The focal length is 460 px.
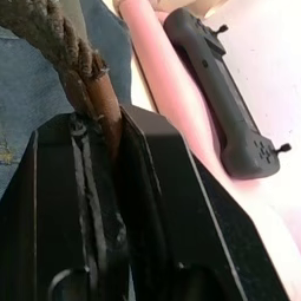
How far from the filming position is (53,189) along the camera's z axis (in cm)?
6.5

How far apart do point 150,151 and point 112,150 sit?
0.036ft

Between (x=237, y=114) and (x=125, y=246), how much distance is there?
52.4 centimetres

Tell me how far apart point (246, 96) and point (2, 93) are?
1.472 feet

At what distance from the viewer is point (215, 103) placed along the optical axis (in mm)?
581

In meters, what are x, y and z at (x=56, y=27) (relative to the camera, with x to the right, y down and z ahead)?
(-0.017, -0.022, 0.081)

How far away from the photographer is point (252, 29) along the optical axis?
0.668 m

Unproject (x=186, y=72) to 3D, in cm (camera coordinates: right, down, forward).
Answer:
(4.3, -9.6, 58.5)

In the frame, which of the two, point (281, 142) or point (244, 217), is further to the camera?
point (281, 142)

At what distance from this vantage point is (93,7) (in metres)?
0.476

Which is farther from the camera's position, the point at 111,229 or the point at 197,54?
the point at 197,54

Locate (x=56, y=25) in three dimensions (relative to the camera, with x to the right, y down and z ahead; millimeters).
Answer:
(-17, -23, 81)

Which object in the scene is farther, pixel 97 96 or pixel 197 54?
pixel 197 54

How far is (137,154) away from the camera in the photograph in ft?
0.240

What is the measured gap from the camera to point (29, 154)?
72mm

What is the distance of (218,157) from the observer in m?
0.564

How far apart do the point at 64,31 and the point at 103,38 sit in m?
0.397

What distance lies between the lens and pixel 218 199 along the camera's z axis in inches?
2.76

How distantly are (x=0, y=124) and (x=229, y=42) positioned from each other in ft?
1.555

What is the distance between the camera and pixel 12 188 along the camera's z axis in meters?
0.070
